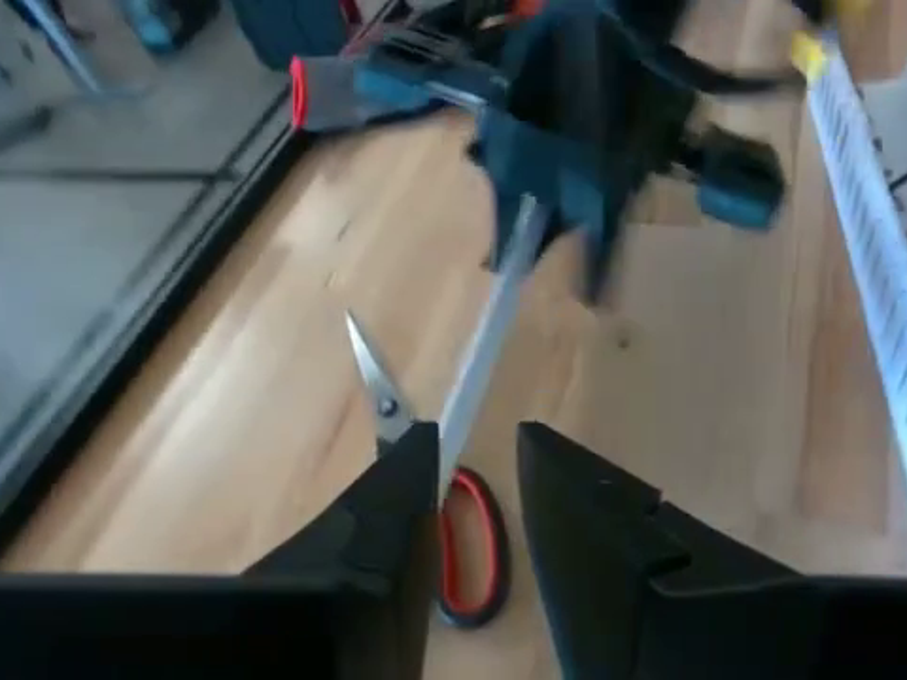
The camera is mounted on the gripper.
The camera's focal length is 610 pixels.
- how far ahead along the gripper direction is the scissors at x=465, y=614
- Roughly 103 mm
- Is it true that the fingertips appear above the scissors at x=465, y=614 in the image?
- Yes
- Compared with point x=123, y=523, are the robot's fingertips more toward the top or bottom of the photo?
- Top
